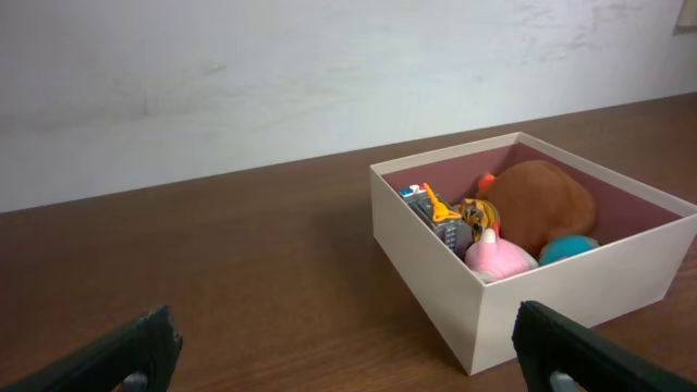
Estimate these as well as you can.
The blue ball toy, left or right of the fingertips, and how much in inches? Roughly is fine. Reply in plain English.
The sideways correction needed to align the end effector with the blue ball toy is 7 in to the right.
how far is the hand from the brown plush at the finger tips
(in inches) Roughly is fine. Reply in plain English.
Measured from the fingertips, the brown plush is 11 in away.
How far ahead along the tool axis is the blue ball toy from the TCP in inches? Roughly is fine. Reply in plain English.
The gripper's remaining advance to be level with the blue ball toy is 7 in.
